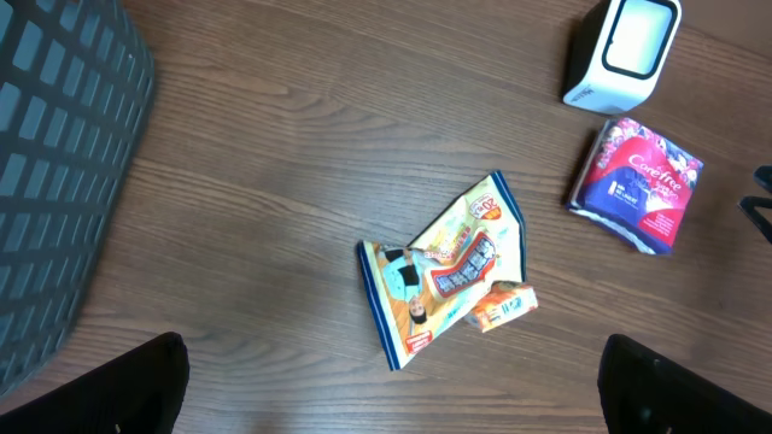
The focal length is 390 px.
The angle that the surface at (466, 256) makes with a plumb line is 24 deg.
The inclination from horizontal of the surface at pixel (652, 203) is 3 deg.
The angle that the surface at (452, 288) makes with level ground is 54 deg.
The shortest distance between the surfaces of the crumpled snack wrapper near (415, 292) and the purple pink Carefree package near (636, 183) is 6.3 cm.
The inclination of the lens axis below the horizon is 80 deg.
